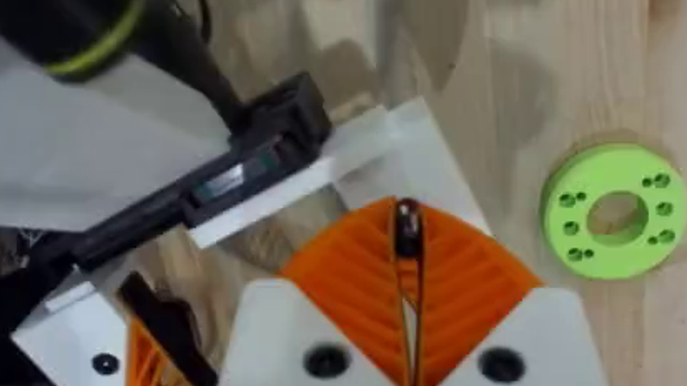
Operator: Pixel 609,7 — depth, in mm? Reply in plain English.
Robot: The camera is separated from pixel 609,7 by 337 mm.
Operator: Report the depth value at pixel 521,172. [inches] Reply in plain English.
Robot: Measured from the camera, pixel 521,172 is 14.9 in away.
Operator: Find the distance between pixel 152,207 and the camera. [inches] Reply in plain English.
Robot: The range from the camera to pixel 152,207 is 7.8 in.
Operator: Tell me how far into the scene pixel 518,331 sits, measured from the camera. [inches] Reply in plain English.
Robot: The distance between the lens and pixel 518,331 is 4.8 in.
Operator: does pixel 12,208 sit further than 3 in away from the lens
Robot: yes
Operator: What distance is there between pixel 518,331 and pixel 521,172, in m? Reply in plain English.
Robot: Pixel 521,172 lies at a distance from pixel 518,331 of about 0.270 m.
